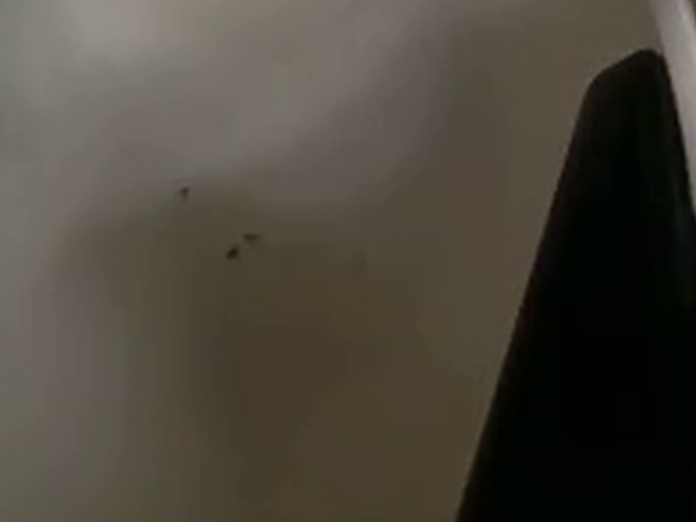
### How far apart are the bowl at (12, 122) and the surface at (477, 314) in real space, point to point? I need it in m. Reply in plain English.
The 3D distance between the bowl at (12, 122) and the surface at (477, 314) comes to 0.079 meters.

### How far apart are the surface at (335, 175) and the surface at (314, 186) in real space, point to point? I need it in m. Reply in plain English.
The 3D distance between the surface at (335, 175) and the surface at (314, 186) comes to 0.004 meters.

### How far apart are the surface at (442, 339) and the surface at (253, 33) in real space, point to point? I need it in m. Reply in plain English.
The 3D distance between the surface at (442, 339) and the surface at (253, 33) comes to 0.054 meters.

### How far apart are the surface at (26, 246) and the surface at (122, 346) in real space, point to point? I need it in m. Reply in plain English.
The 3D distance between the surface at (26, 246) and the surface at (122, 346) comes to 0.021 meters.

